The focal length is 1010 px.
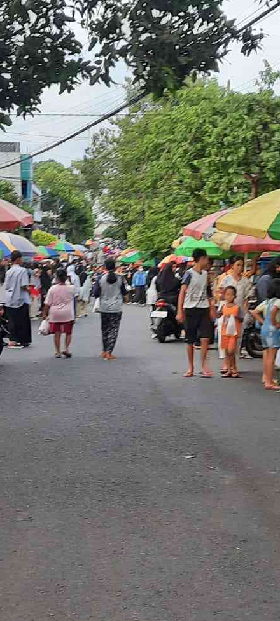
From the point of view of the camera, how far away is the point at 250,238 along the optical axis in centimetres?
1912

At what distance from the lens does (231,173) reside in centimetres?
2711

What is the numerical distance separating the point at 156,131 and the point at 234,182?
10.1 meters

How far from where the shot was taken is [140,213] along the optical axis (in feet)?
164

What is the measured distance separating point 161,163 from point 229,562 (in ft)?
94.2

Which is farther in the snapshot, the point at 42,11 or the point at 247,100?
the point at 247,100

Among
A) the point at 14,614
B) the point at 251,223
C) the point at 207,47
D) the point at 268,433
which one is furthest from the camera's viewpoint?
the point at 251,223

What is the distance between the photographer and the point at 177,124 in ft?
102

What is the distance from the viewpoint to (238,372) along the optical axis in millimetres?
16404

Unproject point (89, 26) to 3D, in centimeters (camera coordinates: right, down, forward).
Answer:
(-41, -232, 823)

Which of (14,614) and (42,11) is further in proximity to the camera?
(42,11)

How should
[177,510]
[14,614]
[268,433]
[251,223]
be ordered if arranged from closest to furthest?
[14,614] < [177,510] < [268,433] < [251,223]

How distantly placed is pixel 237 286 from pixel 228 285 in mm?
206

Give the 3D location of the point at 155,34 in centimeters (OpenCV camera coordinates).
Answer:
(12, -216, 791)

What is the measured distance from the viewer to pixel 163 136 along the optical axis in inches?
1378

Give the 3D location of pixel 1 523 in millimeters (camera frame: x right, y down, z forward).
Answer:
(-885, 1364, 6433)

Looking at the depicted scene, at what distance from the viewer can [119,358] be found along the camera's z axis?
61.2ft

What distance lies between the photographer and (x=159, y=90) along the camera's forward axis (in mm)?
8236

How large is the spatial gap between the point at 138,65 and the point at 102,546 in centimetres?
402

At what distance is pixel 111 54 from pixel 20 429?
3.90 meters

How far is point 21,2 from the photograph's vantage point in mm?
7998

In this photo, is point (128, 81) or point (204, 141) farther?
point (204, 141)

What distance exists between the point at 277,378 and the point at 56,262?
27226mm
